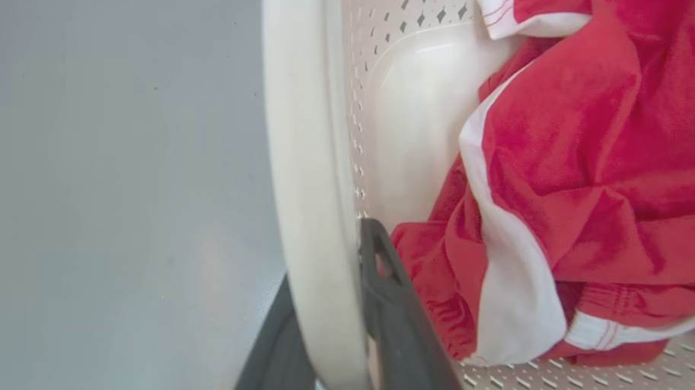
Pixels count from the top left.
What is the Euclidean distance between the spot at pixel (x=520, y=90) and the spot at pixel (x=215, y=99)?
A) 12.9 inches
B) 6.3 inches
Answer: A
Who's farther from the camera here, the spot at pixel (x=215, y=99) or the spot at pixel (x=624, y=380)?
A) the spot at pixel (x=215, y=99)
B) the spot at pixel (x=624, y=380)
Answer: A
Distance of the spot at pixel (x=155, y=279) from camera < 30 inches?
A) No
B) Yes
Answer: B
